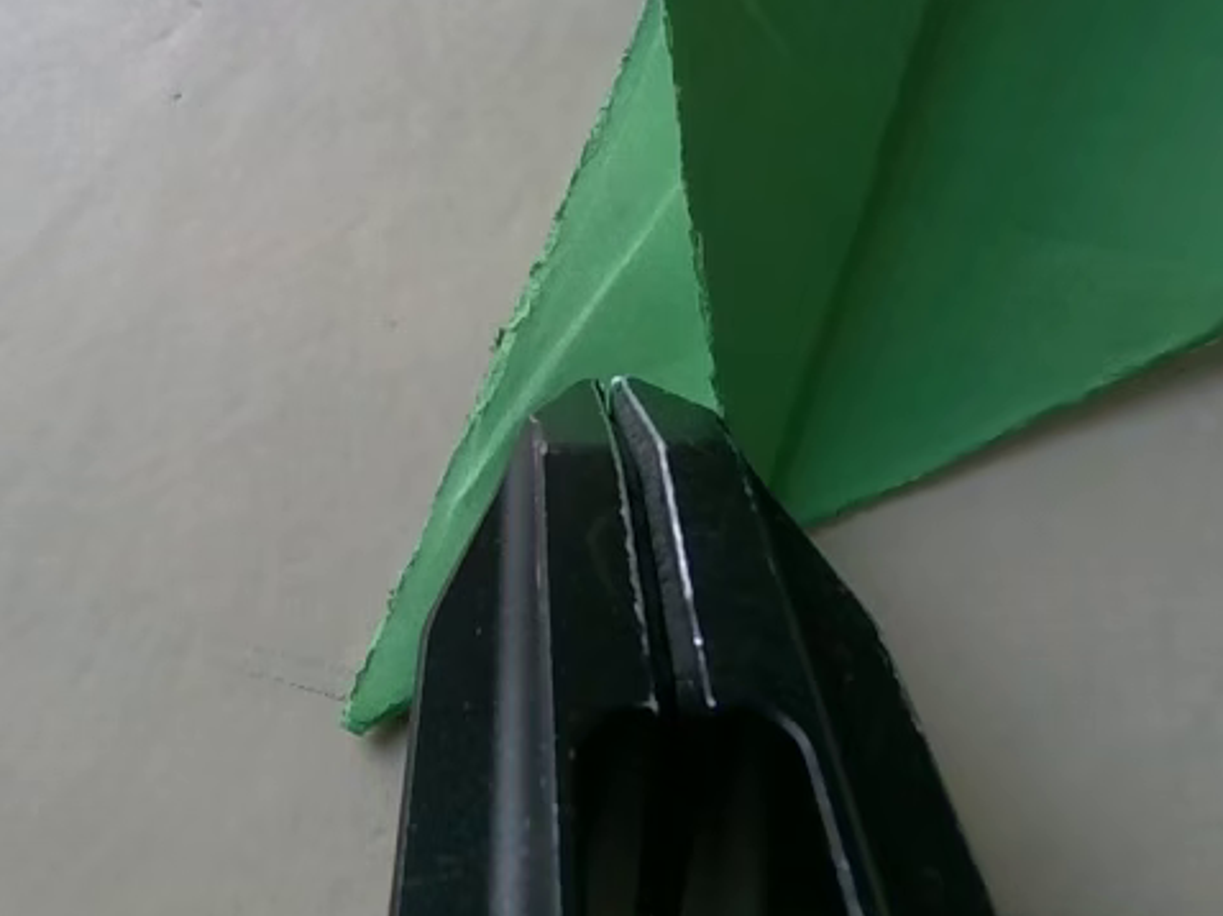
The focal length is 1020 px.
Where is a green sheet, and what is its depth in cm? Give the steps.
Pixel: (999, 6)
Edges: (593, 143), (1176, 351)
Size in the image = √((1176 − 593)² + (351 − 143)²) = 619 px
Physical size ≈ 6.6 cm
Distance = focal length × physical size / size in the image = 1020 × 6.6 / 619 = 10.9 cm
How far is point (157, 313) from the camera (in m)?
0.127
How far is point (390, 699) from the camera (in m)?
0.101
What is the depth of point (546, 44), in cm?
13.0
